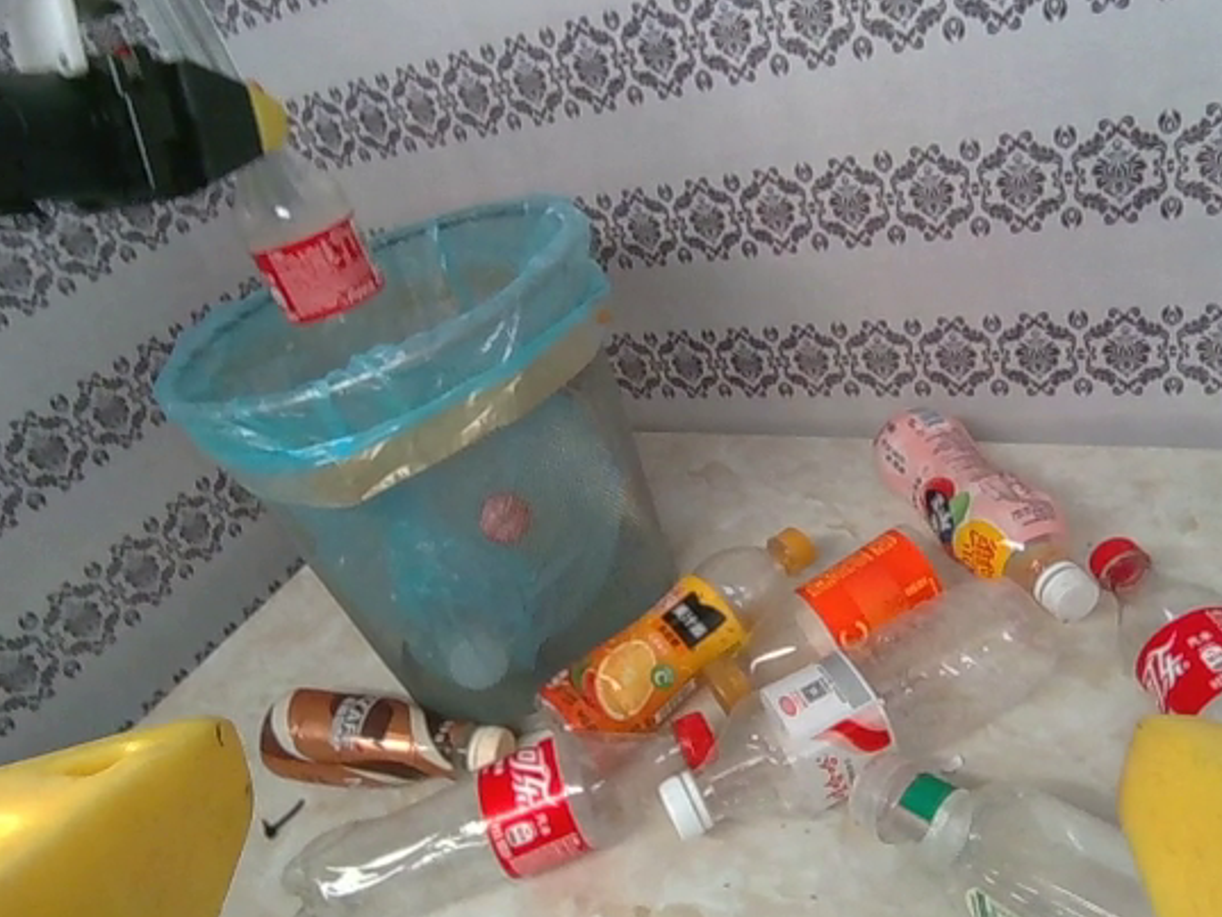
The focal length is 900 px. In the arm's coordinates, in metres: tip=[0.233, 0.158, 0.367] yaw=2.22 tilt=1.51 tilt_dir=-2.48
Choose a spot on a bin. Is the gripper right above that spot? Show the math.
Bin: at (406, 551)
Spot straight below the gripper: below the image
Error right in the image ≈ -0.206 m
Error up in the image ≈ 0.328 m
Image right, in the arm's axes = (cos(yaw), sin(yaw)) = (cos(2.22), sin(2.22)) = (-0.605, 0.797)
Image up, in the arm's axes = (-sin(yaw), cos(yaw)) = (-0.797, -0.605)
Move = error right × image right + error up × image up = -0.206 × (-0.605, 0.797) + 0.328 × (-0.797, -0.605) = (-0.137, -0.363) m
New position = tip + move = (0.233, 0.158) + (-0.137, -0.363) = (0.096, -0.205) m
Length of the move = √((-0.137)² + (-0.363)²) = 0.388 m
Lined up (within 0.02 m)? 0.388 ≥ 0.02, so no
